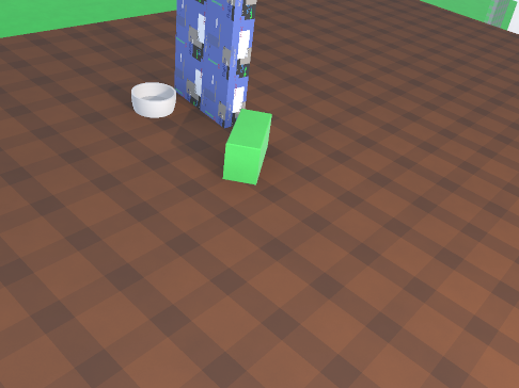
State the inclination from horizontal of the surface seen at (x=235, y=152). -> 90°
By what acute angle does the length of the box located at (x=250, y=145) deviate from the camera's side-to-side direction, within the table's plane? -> 81°
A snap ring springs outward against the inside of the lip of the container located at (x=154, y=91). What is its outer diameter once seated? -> 42 mm
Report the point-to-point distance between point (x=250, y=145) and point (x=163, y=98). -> 169 mm
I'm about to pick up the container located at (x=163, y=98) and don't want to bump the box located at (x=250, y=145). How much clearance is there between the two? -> 83 mm
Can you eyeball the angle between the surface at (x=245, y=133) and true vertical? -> 90°
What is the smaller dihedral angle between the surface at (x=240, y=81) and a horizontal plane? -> 90°
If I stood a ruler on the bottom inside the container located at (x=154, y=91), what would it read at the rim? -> 15 mm
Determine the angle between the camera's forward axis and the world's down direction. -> 53°
